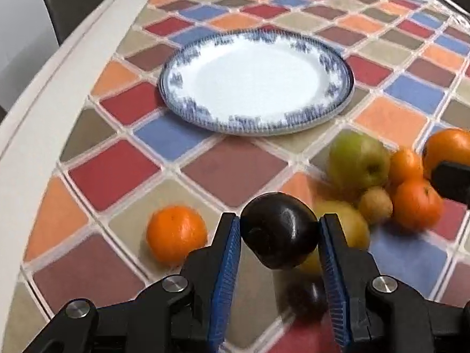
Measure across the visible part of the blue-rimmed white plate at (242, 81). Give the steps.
Real size ≈ 21.4 cm
Edges: (158, 82), (354, 82)
Size in pixels = 354 - 158 = 196 px
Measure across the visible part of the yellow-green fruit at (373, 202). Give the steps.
Real size ≈ 2.6 cm
Edges: (367, 189), (383, 221)
Size in pixels = √((383 - 367)² + (221 - 189)²) = 36 px
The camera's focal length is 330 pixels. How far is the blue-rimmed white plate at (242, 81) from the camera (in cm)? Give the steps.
Depth = focal length · real size / size in pixels = 330 · 21.4 / 196 = 36.0 cm
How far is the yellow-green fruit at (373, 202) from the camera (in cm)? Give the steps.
Depth = focal length · real size / size in pixels = 330 · 2.6 / 36 = 23.8 cm
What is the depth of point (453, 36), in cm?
54.6
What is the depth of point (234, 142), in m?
0.295
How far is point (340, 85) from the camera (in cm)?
35.2
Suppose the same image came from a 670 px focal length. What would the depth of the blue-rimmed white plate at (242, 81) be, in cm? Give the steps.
Depth = focal length · real size / size in pixels = 670 · 21.4 / 196 = 73.2 cm
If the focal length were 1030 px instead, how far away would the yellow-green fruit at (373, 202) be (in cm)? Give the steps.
Depth = focal length · real size / size in pixels = 1030 · 2.6 / 36 = 74.4 cm
